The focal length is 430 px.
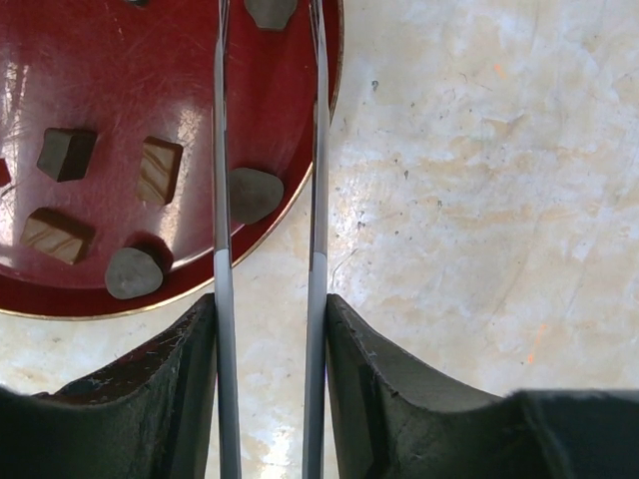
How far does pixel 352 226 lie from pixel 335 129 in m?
0.06

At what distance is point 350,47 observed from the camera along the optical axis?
0.25 m

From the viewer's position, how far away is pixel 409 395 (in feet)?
0.22

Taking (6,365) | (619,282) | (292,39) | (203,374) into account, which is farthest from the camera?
(619,282)

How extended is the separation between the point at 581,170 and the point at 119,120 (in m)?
0.29

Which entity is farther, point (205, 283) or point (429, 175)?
point (429, 175)

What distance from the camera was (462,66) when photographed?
260mm

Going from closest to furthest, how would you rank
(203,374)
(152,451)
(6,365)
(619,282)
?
(152,451)
(203,374)
(6,365)
(619,282)

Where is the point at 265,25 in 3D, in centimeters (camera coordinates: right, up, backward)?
(-2.9, 11.1, -22.3)

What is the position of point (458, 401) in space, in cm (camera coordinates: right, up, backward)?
(2.1, -2.4, -6.6)

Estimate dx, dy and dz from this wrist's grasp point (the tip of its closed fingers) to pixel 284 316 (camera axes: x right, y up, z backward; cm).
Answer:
(-0.8, -3.0, -13.8)

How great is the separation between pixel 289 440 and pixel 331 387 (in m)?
0.22

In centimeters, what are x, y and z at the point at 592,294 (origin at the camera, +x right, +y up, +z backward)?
(18.9, -3.9, -31.3)

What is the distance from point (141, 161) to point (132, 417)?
0.719 feet

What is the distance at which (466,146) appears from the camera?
273 millimetres

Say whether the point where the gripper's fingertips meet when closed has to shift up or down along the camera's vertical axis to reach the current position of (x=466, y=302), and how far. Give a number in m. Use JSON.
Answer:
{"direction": "down", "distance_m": 0.022}

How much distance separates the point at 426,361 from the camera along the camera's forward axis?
310mm

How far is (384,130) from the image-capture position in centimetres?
26.3

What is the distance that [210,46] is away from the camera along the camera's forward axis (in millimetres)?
234

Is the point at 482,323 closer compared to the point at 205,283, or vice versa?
the point at 205,283

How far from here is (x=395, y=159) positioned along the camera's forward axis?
269mm

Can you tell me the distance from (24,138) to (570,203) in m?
0.34

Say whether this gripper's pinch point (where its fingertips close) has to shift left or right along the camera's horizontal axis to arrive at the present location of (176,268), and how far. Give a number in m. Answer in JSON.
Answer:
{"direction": "left", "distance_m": 0.073}

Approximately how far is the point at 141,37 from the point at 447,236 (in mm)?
218

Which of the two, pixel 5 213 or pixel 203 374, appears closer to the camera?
pixel 203 374

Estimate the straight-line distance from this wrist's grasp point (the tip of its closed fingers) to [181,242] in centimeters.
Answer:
13.4

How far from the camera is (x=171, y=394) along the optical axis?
7.3 cm
